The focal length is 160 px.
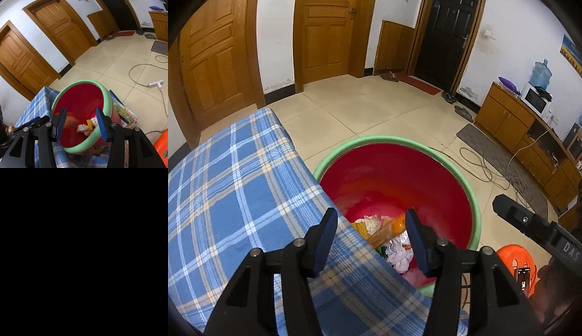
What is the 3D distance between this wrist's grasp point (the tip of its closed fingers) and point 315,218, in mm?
61

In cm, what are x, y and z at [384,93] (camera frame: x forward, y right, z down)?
(164.3, 12.4, -87.8)

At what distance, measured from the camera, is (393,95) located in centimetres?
163.6

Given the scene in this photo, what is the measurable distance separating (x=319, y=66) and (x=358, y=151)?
1937 millimetres

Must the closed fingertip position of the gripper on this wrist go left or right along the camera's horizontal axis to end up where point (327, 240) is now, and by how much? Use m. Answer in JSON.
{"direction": "left", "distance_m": 0.029}

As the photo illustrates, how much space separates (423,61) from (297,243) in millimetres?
2906

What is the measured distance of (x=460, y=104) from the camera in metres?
1.91

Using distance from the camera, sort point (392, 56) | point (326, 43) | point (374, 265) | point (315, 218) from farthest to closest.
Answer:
point (392, 56)
point (326, 43)
point (315, 218)
point (374, 265)

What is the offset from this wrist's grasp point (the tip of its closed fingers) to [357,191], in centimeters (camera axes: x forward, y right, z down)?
(20.2, -3.3, 1.0)

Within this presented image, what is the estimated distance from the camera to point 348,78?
1.85 metres

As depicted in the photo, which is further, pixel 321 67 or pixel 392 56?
pixel 392 56

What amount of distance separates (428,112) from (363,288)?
166.1 cm

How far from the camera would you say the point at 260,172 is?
17.0 centimetres

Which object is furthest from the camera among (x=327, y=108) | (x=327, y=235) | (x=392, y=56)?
(x=392, y=56)

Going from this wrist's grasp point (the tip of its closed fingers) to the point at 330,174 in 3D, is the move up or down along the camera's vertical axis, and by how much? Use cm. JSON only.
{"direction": "up", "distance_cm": 2.9}

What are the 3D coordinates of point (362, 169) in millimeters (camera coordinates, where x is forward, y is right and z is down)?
(286, -20, -4)

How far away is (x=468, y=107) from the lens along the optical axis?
1.89 meters

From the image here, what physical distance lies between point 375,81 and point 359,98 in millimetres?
626

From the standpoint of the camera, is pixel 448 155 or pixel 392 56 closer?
pixel 448 155

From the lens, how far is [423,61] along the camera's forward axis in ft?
6.96

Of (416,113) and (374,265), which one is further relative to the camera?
(416,113)

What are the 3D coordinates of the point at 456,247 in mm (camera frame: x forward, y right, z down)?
(69, 44, 41)

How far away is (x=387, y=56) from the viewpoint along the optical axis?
1.90 meters

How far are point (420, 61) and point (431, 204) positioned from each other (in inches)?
108.89

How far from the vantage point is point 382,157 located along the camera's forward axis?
11.12 inches

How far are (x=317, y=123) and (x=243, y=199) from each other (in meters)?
1.11

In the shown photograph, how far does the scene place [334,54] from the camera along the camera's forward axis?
5.252ft
